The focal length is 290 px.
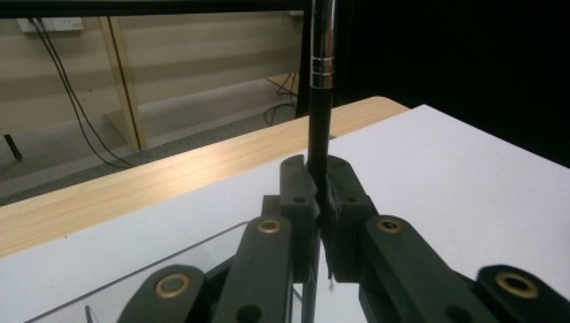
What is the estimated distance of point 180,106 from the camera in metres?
1.814

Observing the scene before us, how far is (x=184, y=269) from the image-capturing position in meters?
0.060

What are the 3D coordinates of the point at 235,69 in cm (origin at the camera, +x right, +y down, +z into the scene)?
(-26.6, -49.6, 156.3)

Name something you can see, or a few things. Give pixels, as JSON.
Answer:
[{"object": "black pen", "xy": [321, 101]}]

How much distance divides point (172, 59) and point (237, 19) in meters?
0.375

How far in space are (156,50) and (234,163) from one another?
1.080 meters

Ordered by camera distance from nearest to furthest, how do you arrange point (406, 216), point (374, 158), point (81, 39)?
point (406, 216) → point (374, 158) → point (81, 39)

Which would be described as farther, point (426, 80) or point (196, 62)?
point (196, 62)

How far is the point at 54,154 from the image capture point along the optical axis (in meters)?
1.373

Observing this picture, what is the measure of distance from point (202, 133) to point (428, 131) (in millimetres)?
1336

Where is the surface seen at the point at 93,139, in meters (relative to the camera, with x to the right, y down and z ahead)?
(-0.993, -0.116, 1.497)

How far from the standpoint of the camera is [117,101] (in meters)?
1.233

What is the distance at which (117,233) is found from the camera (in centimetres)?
26.5

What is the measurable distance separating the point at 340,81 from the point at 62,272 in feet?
4.546

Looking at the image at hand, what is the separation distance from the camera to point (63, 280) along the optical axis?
225 mm

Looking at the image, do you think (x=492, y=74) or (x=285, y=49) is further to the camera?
(x=285, y=49)

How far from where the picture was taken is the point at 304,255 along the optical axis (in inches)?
3.12

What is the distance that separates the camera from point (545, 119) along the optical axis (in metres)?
0.811
